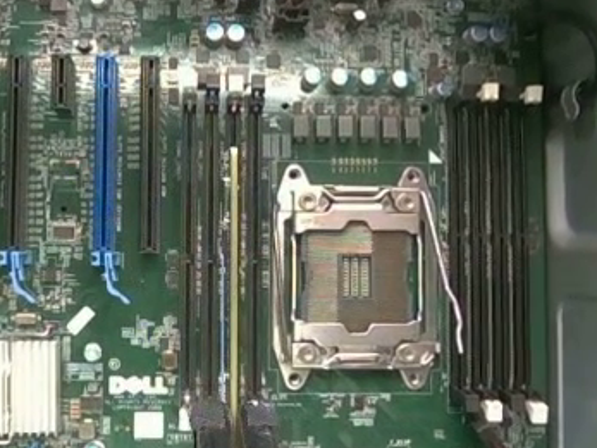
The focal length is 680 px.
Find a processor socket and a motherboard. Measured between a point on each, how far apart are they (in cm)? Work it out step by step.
Processor socket: pixel (353, 290), depth ~ 31.2 cm
Motherboard: pixel (250, 186), depth ~ 31.5 cm
Offset across the image ~ 6.7 cm
Depth offset = 31.5 - 31.2 = 0.3 cm
Distance = sqrt(offset across the image**2 + depth offset**2) = sqrt(6.7**2 + 0.3**2) = 6.7 cm
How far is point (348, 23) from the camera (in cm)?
32.1
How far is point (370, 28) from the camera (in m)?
0.322
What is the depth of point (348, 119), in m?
0.315
